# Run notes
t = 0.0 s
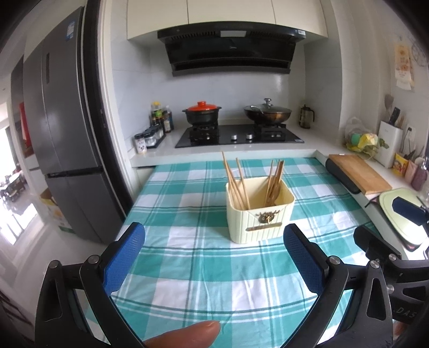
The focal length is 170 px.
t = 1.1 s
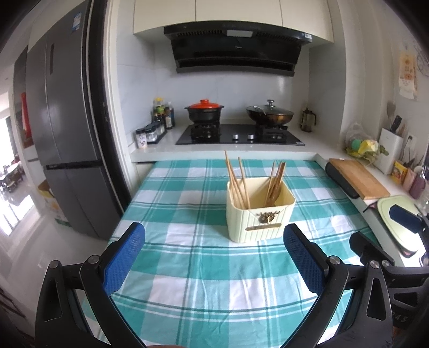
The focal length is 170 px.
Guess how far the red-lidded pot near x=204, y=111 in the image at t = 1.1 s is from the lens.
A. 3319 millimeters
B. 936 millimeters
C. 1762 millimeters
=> B.
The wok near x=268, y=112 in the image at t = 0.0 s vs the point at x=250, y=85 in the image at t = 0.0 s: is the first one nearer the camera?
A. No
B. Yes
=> B.
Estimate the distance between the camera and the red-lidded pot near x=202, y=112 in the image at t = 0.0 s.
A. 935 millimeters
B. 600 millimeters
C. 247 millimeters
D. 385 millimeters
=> A.
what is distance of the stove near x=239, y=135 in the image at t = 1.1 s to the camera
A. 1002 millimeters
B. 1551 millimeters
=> A.
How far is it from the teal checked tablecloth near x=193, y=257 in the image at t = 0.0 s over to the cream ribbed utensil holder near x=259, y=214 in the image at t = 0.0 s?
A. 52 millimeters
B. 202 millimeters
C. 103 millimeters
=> B.
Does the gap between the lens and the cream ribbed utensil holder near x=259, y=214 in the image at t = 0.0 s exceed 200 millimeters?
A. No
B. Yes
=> B.
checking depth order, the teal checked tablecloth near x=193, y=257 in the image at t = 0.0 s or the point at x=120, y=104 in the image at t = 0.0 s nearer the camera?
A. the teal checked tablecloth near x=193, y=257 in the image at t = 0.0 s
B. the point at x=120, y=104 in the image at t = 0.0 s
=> A.
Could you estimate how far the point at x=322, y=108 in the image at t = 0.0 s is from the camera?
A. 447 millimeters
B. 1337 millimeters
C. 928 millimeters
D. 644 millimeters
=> C.
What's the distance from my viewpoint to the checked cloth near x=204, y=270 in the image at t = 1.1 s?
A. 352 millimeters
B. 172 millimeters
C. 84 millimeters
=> A.
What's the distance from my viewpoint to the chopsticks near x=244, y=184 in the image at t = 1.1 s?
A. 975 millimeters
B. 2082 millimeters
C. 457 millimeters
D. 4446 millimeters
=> C.
